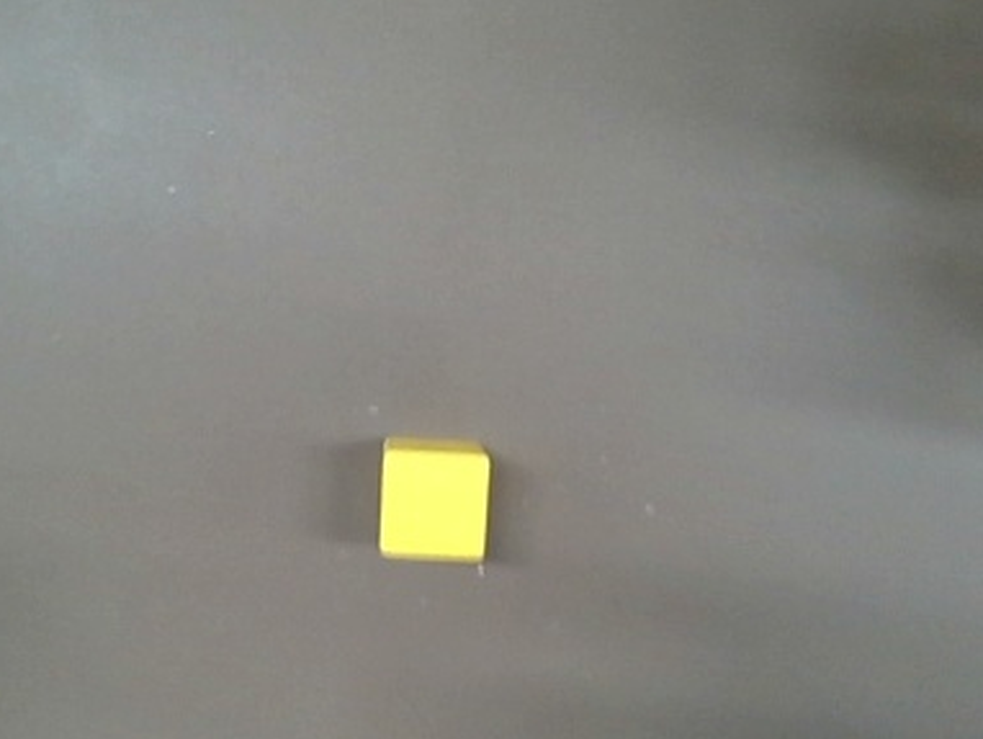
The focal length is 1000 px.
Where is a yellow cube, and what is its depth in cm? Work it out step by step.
Position in the image: (438, 480)
Edge pixels: (431, 560), (438, 442)
Apparent size = √((438 − 431)² + (560 − 442)²) = 118 px
Actual size ≈ 5.6 cm
Depth = focal length × actual size / apparent size = 1000 × 5.6 / 118 = 47.5 cm
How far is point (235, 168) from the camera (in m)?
0.498
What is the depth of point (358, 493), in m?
0.517
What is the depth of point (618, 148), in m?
0.491
